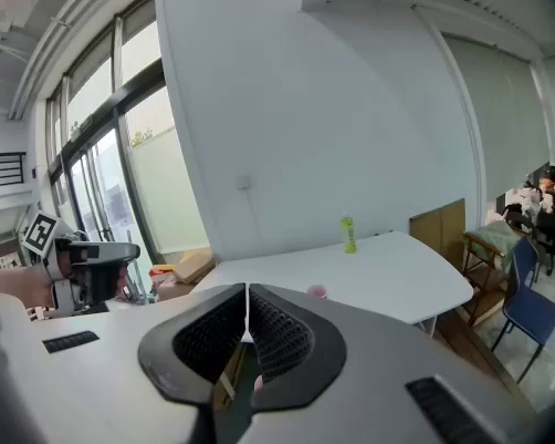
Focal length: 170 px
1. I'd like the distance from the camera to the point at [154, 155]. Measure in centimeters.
122.9
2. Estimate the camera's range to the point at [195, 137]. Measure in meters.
0.906
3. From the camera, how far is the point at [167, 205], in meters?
1.347
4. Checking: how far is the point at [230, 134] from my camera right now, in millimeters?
902
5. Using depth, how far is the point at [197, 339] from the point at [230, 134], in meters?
1.050
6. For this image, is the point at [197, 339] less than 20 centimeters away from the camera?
Yes
